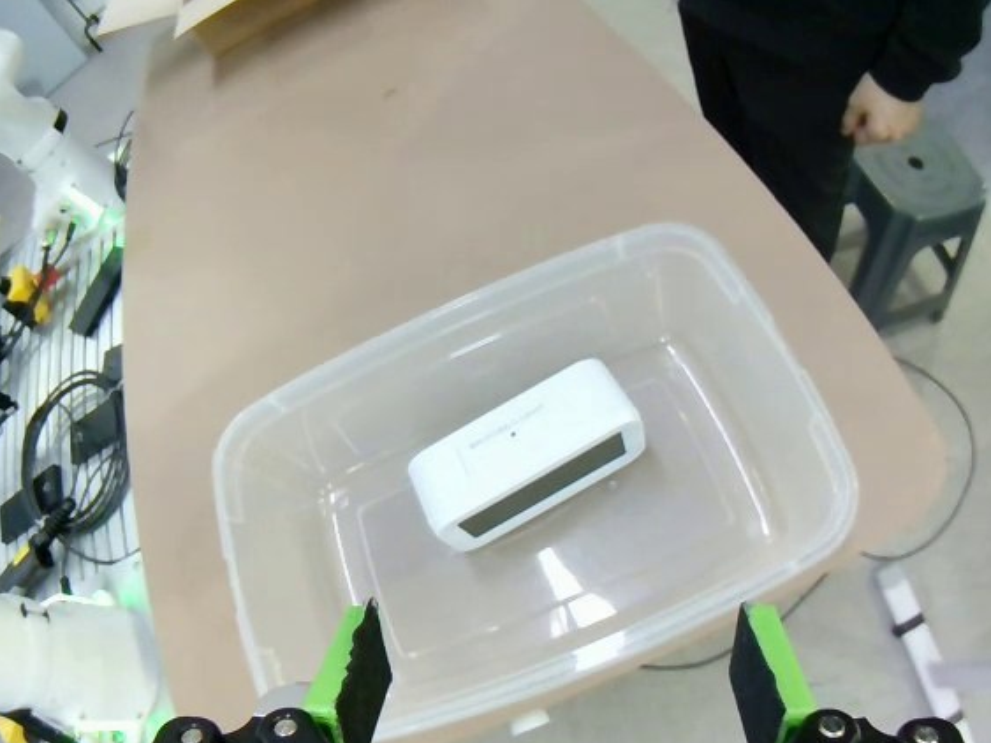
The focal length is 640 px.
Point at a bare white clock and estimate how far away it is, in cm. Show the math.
Pixel: (525, 453)
Edges: (424, 514), (627, 398)
Span in pixels = √((627 - 424)² + (514 - 398)²) = 234 px
True span ≈ 13.1 cm
Distance = focal length · true span / span in pixels = 640 · 13.1 / 234 = 35.8 cm
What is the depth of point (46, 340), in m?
0.830
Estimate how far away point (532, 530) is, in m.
0.411
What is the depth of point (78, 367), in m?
0.782
